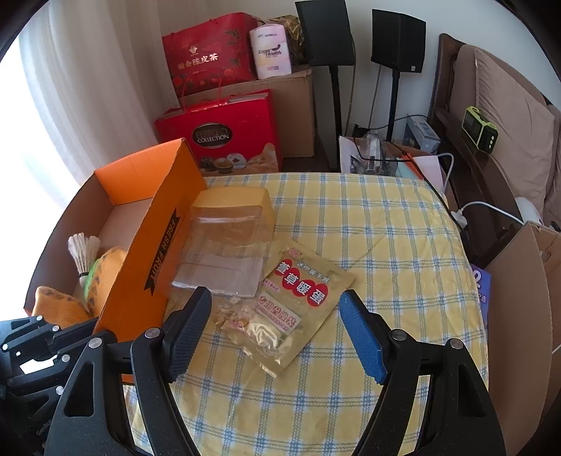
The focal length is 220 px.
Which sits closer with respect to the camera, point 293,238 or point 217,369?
point 217,369

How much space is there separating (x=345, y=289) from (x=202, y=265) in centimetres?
16.0

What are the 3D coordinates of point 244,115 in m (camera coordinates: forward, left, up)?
(0.457, 0.070, 0.278)

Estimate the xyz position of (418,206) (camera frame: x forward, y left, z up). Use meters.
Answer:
(0.252, -0.202, 0.036)

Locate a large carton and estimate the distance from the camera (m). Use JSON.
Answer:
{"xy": [294, 106], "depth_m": 0.511}

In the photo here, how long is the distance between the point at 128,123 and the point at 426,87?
1.055m

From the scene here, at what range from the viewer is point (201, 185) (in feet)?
0.959

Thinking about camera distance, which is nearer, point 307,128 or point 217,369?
point 217,369

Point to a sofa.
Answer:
[507, 115]

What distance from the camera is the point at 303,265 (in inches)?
8.76

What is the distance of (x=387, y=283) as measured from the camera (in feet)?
0.654

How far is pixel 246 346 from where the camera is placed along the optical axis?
0.595 feet

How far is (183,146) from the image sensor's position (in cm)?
24.8

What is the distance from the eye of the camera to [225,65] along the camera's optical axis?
42.3cm

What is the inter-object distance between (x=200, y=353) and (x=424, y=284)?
0.803ft

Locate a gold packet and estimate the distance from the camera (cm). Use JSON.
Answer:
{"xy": [297, 301], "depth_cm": 19.8}

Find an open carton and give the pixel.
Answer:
(519, 298)

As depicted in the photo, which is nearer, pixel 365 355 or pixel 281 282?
pixel 365 355

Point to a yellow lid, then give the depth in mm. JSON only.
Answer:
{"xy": [234, 197], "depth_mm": 217}

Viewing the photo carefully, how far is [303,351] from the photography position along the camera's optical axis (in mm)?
173

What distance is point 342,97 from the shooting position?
0.727m

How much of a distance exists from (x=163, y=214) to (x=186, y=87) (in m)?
0.492
